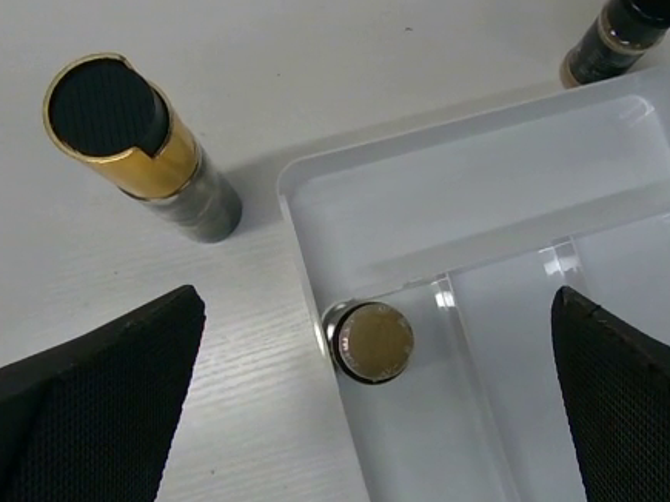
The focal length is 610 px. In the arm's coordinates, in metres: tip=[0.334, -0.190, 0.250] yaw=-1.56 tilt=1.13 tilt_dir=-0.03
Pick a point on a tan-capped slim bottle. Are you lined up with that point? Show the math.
Tan-capped slim bottle: pixel (370, 339)
Going straight down, the gripper lands at: (361, 324)
Error right in the image: about 0.003 m
Error up in the image: about -0.005 m
Image right, in the arm's axes = (cos(yaw), sin(yaw)) = (cos(-1.56), sin(-1.56)) = (0.011, -1.000)
Image up, in the arm's axes = (-sin(yaw), cos(yaw)) = (1.000, 0.011)
Move = error right * image right + error up * image up = 0.003 * (0.011, -1.000) + (-0.005) * (1.000, 0.011) = (-0.005, -0.003) m
New position = tip + move = (0.334, -0.190) + (-0.005, -0.003) = (0.329, -0.193) m
Length of the move = sqrt((-0.005)^2 + (-0.003)^2) = 0.006 m
Lined up (within 0.02 m)? 0.006 < 0.02, so yes
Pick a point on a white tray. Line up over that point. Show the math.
White tray: pixel (521, 182)
Going straight down, the gripper lands at: (361, 324)
Error right in the image: about 0.109 m
Error up in the image: about 0.110 m
Image right, in the arm's axes = (cos(yaw), sin(yaw)) = (cos(-1.56), sin(-1.56)) = (0.011, -1.000)
Image up, in the arm's axes = (-sin(yaw), cos(yaw)) = (1.000, 0.011)
Move = error right * image right + error up * image up = 0.109 * (0.011, -1.000) + 0.110 * (1.000, 0.011) = (0.111, -0.108) m
New position = tip + move = (0.334, -0.190) + (0.111, -0.108) = (0.445, -0.298) m
Length of the move = sqrt(0.111^2 + (-0.108)^2) = 0.155 m
Lined up before moving (within 0.02 m)? 0.155 >= 0.02, so no
